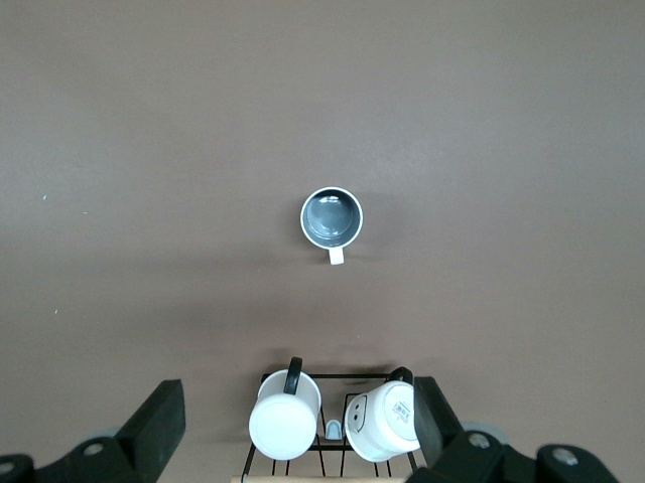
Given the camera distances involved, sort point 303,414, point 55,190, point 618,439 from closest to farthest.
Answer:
1. point 303,414
2. point 55,190
3. point 618,439

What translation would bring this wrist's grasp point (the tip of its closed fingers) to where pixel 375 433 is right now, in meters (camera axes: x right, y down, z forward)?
(0.074, 0.181, 0.326)

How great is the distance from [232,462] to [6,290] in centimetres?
46.8

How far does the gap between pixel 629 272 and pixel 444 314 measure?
0.30m

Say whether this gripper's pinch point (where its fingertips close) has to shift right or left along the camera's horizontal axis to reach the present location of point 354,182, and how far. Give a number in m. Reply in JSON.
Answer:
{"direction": "right", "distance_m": 0.056}

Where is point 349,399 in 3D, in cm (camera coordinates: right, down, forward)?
(4.0, 26.0, 64.4)

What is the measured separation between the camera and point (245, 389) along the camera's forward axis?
2.122ft

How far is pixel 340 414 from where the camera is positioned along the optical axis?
647 mm

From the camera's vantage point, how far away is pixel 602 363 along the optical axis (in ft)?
2.08

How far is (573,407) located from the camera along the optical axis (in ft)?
2.12

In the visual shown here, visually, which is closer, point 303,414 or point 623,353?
point 303,414

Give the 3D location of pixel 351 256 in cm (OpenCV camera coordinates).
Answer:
(4.1, 2.1, 61.7)

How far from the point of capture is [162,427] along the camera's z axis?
0.13 metres

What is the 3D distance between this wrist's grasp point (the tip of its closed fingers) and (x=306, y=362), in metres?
0.50

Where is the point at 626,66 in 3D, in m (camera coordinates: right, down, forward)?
(0.447, -0.262, 0.574)

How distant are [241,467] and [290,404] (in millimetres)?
271

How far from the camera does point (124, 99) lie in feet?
1.92

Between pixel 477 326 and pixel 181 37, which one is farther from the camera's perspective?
pixel 477 326

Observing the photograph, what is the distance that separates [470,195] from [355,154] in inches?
7.44

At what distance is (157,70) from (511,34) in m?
0.53

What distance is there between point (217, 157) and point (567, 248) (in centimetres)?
56.6

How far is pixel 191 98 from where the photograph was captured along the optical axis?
1.921 ft

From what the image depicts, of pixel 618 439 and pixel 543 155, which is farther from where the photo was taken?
pixel 618 439

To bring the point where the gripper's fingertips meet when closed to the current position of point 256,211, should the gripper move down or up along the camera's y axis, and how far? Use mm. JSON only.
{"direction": "up", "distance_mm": 109}

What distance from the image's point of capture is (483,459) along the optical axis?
96 mm

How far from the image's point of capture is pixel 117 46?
576mm

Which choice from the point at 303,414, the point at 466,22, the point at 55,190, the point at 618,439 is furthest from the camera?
the point at 618,439
